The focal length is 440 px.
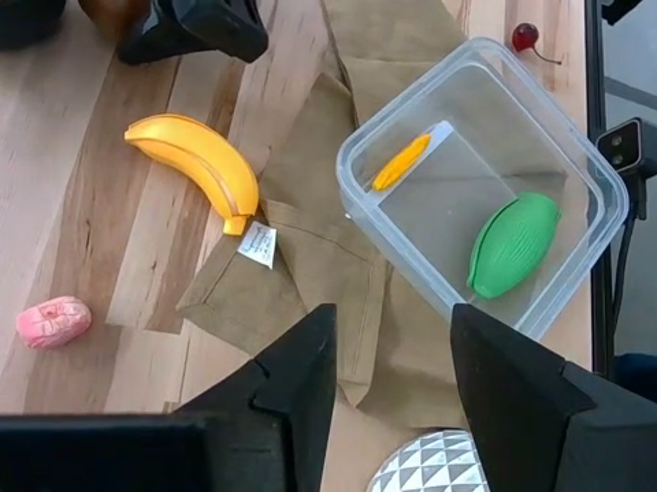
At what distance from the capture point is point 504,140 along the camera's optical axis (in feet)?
1.159

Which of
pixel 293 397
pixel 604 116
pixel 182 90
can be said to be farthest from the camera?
pixel 604 116

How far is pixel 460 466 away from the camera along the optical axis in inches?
9.69

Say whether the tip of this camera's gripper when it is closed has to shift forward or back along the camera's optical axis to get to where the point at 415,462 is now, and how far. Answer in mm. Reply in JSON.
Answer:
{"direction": "forward", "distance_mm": 159}

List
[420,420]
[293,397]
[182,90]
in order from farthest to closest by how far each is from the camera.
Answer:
[182,90], [420,420], [293,397]

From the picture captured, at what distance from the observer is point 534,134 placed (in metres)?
0.332

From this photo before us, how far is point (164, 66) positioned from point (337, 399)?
10.44 inches

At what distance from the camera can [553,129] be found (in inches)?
12.56

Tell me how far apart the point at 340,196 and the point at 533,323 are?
159mm

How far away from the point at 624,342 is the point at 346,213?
148.8cm

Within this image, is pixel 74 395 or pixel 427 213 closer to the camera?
pixel 74 395

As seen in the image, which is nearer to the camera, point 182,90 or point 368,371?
point 368,371

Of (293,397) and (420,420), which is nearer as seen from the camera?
(293,397)

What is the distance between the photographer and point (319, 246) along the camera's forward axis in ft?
0.985

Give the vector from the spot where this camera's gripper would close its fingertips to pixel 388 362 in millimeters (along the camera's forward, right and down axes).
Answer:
(194, 23, 61)

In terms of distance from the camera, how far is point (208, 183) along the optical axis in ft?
0.964

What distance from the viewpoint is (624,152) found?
14.12 inches

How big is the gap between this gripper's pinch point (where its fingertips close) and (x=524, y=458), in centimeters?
4.5

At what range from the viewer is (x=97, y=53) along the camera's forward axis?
0.319m

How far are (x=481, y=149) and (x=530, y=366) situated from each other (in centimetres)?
32.6

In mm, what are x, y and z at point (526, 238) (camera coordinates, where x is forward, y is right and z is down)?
(310, 143, -5)

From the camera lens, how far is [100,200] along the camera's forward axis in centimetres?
29.5

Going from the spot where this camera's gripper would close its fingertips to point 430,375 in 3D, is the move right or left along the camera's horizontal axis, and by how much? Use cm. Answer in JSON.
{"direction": "right", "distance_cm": 5.4}

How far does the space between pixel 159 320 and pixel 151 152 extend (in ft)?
0.355

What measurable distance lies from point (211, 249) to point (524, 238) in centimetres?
22.0

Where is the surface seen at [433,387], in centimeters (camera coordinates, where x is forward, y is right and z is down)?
(30.4, 7.4, 9.9)

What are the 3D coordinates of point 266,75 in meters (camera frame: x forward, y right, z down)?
(0.344, -0.047, -0.130)
